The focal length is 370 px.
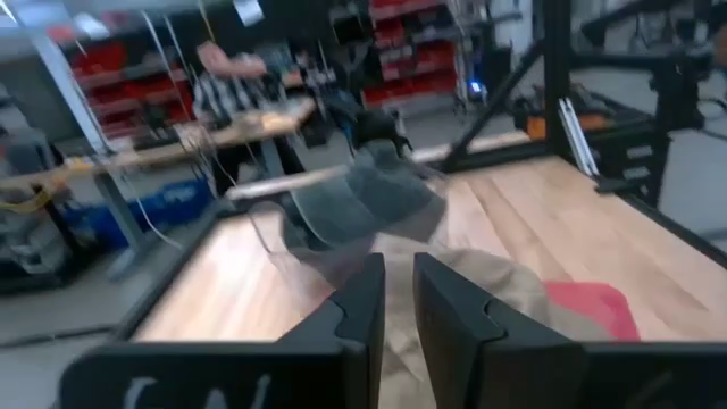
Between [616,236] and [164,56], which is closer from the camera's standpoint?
[616,236]

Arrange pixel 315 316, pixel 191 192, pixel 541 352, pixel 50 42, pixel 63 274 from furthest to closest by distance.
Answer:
1. pixel 50 42
2. pixel 191 192
3. pixel 63 274
4. pixel 315 316
5. pixel 541 352

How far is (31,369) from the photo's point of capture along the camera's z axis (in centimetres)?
188.6

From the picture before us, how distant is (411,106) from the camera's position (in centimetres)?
456.5

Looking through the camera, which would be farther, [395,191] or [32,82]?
[32,82]

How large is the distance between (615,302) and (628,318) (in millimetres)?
19

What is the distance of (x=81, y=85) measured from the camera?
458.3cm

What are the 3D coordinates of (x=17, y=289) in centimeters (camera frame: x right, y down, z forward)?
(-250.9, 58.3, 262.0)

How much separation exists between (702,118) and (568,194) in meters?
0.39

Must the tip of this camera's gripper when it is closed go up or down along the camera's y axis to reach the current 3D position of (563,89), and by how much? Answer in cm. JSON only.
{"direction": "up", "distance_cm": 24.4}

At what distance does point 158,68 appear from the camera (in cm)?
465.2

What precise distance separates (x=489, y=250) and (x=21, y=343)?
2.79m

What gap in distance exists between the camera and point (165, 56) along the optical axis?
4633 millimetres

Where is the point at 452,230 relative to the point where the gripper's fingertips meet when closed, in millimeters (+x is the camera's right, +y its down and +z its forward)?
(125, 15, 469)

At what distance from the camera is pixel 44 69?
4.48 m

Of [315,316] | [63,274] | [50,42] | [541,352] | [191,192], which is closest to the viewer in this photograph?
[541,352]

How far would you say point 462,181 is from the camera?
2.403 feet

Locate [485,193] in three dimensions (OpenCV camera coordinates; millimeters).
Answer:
(214, -26, 662)

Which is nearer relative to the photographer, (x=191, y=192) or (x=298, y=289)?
(x=298, y=289)

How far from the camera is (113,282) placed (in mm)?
2547

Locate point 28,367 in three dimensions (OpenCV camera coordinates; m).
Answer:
(-1.764, 0.833, 1.906)

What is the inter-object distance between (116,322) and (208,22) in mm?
3958

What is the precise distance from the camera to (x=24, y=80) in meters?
4.45

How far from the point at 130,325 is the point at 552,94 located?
810 mm

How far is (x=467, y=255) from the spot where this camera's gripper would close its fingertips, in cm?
19.9

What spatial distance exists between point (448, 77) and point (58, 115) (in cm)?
492.7

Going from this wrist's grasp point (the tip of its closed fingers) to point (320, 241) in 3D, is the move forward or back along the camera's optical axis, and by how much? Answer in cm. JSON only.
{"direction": "forward", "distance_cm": 36.4}
